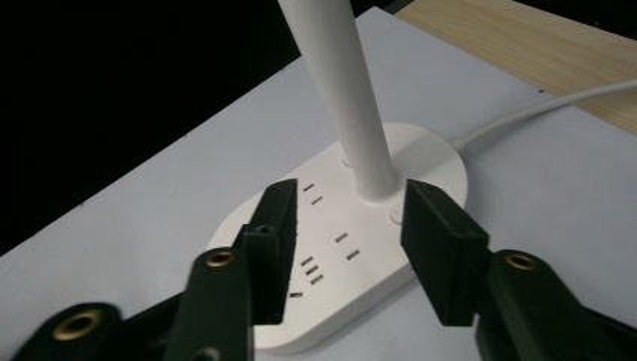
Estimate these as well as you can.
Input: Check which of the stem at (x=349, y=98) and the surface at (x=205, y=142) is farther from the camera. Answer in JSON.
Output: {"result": "surface at (x=205, y=142)"}
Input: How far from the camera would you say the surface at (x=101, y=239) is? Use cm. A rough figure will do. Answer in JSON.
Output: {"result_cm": 30}
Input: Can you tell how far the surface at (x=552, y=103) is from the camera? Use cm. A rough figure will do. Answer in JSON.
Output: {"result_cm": 22}
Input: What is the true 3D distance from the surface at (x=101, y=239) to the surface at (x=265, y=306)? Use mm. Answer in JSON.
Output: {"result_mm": 299}
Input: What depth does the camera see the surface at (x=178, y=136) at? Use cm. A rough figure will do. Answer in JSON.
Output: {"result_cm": 40}
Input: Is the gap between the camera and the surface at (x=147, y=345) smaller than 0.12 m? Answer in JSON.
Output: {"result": true}
